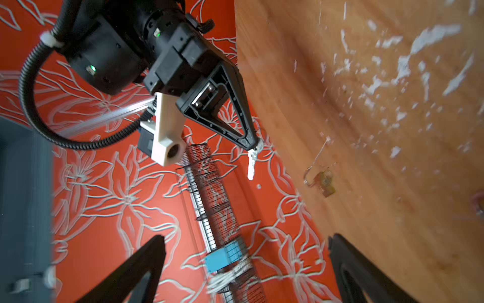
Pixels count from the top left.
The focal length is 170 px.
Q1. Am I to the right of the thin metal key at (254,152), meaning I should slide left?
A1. no

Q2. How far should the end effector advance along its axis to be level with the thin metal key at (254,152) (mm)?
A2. 97 mm

